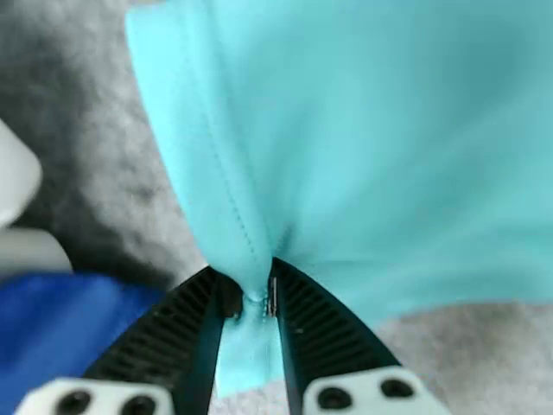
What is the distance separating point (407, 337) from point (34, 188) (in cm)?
18.5

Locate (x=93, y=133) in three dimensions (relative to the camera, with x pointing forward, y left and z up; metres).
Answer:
(0.128, 0.056, 0.023)

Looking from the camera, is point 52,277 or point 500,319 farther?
point 500,319

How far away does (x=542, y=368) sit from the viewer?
9.19 inches

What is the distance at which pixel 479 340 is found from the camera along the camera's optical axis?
21.1 cm

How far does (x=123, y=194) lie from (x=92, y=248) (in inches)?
1.21

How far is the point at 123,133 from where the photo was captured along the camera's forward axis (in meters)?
0.129

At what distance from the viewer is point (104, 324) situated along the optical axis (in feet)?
0.462

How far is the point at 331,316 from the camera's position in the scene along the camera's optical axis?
0.102m

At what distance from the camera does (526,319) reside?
203 millimetres

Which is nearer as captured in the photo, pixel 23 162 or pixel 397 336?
pixel 23 162

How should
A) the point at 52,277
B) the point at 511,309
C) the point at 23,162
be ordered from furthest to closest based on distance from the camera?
the point at 511,309 > the point at 52,277 > the point at 23,162

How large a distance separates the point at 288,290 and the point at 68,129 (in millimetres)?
86

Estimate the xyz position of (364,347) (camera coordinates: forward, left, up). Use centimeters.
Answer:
(8.9, -2.2, -3.3)

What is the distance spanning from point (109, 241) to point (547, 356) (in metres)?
0.247

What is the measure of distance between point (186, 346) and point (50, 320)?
0.224 feet

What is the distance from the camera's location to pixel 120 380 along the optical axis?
7.7 centimetres

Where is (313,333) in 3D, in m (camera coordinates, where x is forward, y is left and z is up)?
(0.096, -0.012, -0.032)

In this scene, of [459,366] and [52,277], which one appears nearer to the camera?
[52,277]

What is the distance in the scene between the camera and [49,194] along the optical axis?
141 millimetres

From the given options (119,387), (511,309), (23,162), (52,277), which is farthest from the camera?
(511,309)

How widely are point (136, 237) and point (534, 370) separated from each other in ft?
0.795

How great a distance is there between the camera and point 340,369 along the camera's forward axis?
8.3cm
